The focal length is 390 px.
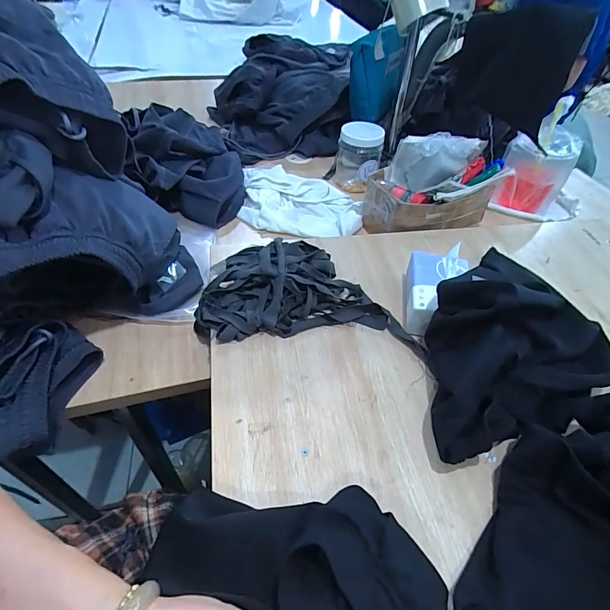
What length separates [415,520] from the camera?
0.382 metres

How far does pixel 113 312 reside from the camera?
58.4 cm

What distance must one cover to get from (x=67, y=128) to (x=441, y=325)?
502 millimetres

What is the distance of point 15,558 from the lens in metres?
0.248

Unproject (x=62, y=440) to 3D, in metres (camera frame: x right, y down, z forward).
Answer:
(-0.743, 0.415, 1.192)

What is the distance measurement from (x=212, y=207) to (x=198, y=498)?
53.8cm

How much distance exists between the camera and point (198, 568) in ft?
1.043

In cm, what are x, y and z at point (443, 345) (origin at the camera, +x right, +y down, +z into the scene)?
(16.7, 4.8, 46.8)

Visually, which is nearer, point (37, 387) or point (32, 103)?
point (32, 103)

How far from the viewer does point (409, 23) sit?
2.374 ft

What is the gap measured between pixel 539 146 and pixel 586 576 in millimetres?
699

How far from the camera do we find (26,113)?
428 mm

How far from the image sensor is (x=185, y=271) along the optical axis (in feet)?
2.134

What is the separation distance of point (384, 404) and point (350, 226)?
1.258ft

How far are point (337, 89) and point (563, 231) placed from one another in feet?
1.926

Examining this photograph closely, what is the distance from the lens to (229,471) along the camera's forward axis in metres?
0.401

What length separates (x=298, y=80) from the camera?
960 millimetres

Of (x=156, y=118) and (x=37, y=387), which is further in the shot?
(x=156, y=118)

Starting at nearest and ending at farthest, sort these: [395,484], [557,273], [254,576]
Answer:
[254,576] < [395,484] < [557,273]

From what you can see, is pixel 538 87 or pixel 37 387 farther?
pixel 538 87

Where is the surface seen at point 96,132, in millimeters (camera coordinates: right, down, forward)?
(-262, -217, 489)

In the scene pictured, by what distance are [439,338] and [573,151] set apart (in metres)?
0.537

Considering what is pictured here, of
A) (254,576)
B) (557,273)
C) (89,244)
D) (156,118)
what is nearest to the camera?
(254,576)
